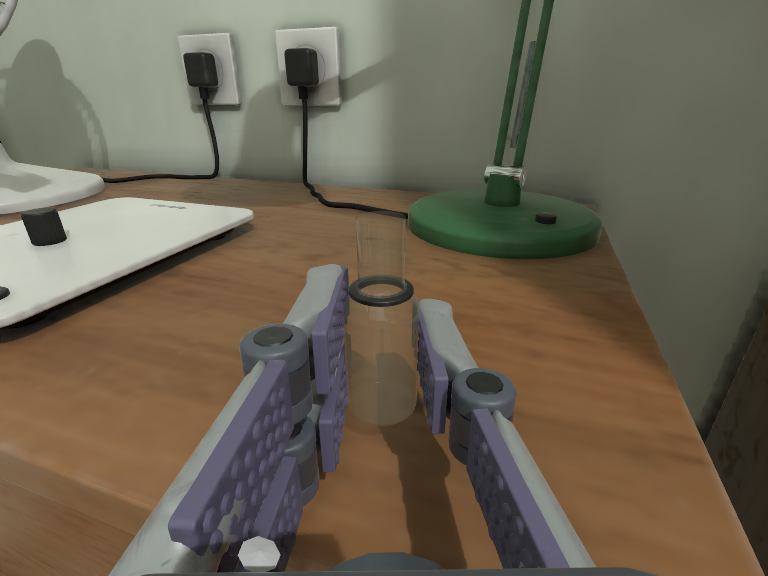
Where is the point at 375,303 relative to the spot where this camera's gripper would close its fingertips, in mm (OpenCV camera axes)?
(-2, -15, -15)

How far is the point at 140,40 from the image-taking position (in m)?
0.571

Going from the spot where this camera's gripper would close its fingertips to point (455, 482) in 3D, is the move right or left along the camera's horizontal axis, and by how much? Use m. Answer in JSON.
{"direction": "right", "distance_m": 0.024}

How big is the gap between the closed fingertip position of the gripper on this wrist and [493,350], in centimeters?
8.5

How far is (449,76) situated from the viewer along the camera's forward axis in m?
0.461

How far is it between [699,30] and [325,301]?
0.473 m

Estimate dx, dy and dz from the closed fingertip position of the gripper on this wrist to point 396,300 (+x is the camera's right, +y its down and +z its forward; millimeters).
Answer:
(4, -16, -14)

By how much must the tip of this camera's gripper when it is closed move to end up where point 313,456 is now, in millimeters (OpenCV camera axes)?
(-17, 23, -30)

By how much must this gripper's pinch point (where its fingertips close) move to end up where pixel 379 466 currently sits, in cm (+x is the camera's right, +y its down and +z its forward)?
(-0.1, 4.0, 0.4)

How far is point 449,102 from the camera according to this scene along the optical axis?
472 millimetres

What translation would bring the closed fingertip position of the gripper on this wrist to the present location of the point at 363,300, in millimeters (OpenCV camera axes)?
(-5, -16, -14)

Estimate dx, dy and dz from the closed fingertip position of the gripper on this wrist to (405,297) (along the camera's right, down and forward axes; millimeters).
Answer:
(7, -17, -13)

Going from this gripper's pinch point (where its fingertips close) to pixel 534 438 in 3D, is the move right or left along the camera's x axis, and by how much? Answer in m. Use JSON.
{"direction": "right", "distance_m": 0.055}

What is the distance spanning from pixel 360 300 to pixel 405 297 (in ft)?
0.043

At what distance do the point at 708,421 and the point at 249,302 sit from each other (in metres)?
0.594

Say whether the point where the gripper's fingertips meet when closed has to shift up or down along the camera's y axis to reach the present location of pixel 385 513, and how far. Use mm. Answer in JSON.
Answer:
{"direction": "down", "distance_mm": 47}

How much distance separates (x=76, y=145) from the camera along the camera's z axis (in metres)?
0.691

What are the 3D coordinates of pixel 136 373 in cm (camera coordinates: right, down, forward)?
(-11.0, 3.8, 18.1)

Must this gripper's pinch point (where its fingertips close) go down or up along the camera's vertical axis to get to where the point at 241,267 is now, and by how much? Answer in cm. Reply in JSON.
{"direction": "up", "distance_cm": 3.4}

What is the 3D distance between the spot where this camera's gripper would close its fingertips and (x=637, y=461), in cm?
9.4
